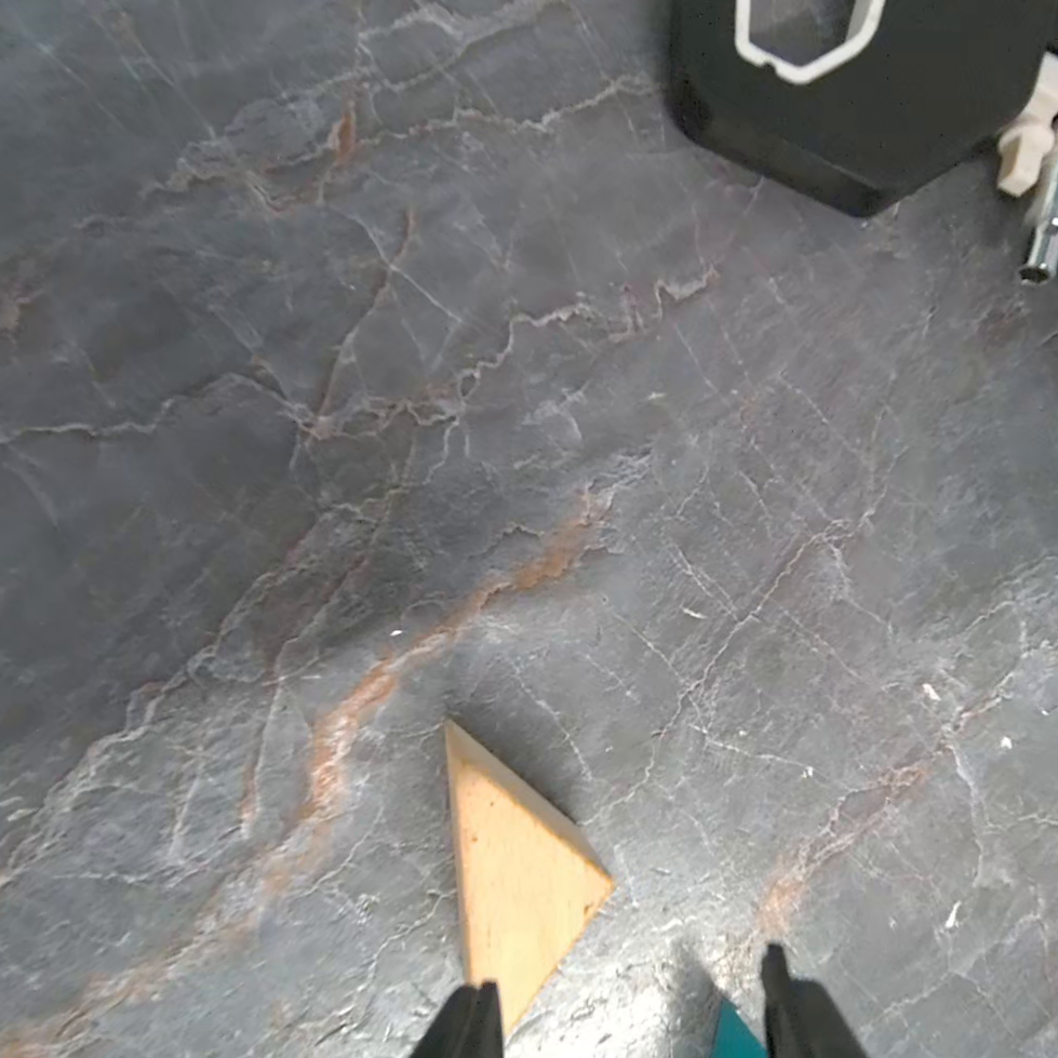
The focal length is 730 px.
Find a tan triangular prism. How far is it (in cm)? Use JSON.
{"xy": [532, 880], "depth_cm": 13.8}
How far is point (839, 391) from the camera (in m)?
0.181
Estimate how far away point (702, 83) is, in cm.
15.0
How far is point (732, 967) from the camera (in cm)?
18.2
